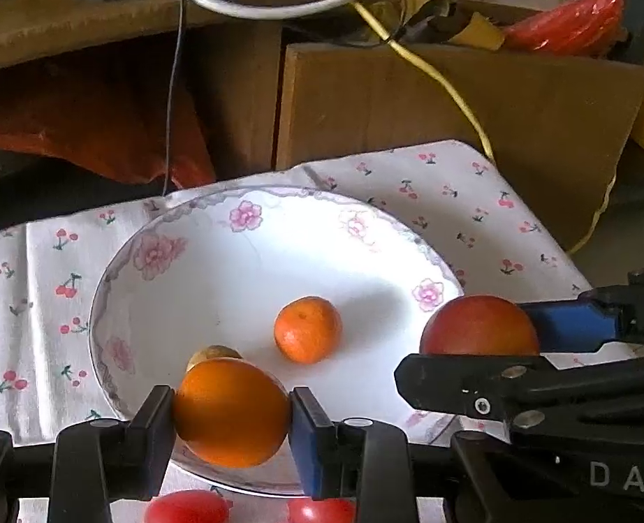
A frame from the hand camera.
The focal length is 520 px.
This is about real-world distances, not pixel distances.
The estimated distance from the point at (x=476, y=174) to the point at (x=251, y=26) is 204 mm.
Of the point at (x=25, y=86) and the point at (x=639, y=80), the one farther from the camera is the point at (x=639, y=80).
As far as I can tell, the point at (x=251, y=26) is 371 mm from the camera.
